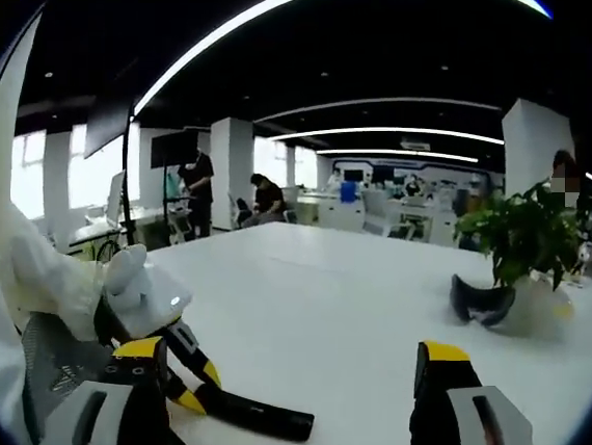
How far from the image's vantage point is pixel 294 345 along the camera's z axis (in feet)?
1.047

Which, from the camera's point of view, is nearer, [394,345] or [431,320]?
[394,345]

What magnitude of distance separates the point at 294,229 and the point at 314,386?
105.2 cm

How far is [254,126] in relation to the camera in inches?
178.86

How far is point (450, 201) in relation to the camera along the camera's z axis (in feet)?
8.731

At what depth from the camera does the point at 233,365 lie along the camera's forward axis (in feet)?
0.866

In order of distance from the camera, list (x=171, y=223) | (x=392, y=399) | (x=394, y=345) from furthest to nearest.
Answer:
1. (x=171, y=223)
2. (x=394, y=345)
3. (x=392, y=399)

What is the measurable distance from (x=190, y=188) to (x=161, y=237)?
0.628m

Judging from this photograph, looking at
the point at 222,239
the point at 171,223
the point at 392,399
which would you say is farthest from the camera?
the point at 171,223

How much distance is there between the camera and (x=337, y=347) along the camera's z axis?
1.027 ft

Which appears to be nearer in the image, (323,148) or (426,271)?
(426,271)

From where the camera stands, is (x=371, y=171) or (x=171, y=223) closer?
(x=171, y=223)

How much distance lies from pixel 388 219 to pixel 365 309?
5.704 feet

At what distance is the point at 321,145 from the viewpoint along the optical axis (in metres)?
5.057

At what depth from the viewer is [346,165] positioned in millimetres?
4983

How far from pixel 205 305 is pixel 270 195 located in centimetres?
257.6

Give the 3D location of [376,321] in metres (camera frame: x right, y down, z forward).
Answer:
(0.162, 0.194, 0.381)

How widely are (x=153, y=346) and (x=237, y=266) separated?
0.609 metres

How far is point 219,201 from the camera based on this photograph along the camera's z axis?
4054mm

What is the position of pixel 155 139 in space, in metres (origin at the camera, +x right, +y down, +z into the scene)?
(-1.357, -0.836, 1.710)

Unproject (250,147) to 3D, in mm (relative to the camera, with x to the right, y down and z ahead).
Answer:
(-911, -1554, 4239)

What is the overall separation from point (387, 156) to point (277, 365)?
17.348 feet

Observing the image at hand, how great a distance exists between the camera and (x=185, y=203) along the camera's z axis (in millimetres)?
2126
